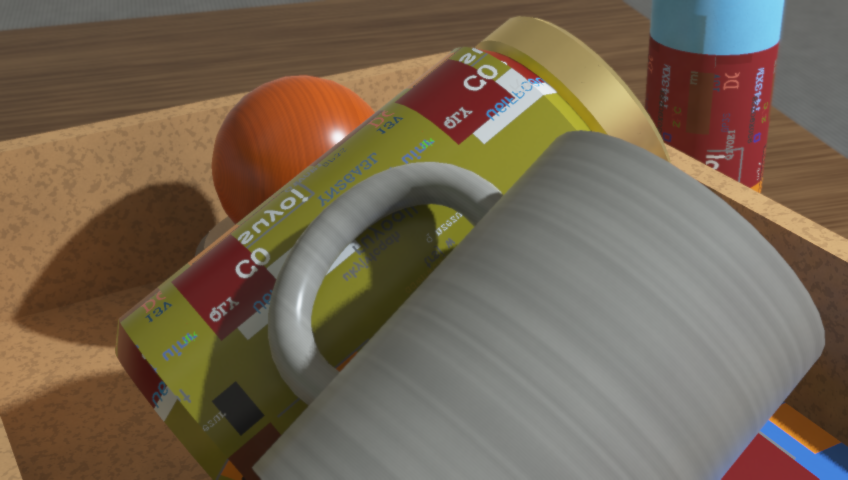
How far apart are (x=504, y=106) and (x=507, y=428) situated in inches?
4.22

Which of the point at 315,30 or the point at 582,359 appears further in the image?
the point at 315,30

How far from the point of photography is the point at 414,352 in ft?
0.698

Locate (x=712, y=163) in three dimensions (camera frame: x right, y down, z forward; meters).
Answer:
(0.119, -0.032, 0.475)

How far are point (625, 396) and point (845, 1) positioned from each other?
3.628 metres

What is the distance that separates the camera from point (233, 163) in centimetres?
40.3

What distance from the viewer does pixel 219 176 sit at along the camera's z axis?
41.0 cm

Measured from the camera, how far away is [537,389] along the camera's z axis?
202mm

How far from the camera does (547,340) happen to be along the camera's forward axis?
0.672ft

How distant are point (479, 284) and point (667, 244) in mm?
35

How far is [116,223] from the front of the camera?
47.2 centimetres

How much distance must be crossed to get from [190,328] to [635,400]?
4.49 inches

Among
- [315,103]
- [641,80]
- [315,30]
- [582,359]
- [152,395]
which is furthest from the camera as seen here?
[315,30]

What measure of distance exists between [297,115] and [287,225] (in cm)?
12.5

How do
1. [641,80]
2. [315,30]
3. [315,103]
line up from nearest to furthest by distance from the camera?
[315,103] < [641,80] < [315,30]

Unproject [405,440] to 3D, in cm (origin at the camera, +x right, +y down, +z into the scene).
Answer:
(-0.3, 3.5, 20.2)

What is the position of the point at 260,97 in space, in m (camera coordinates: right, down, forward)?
(-0.058, -0.051, 0.407)

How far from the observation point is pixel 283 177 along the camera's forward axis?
0.395 metres

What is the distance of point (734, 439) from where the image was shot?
0.217 meters

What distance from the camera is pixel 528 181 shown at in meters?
0.233

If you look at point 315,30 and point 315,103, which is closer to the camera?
point 315,103

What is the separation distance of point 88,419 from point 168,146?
0.396ft
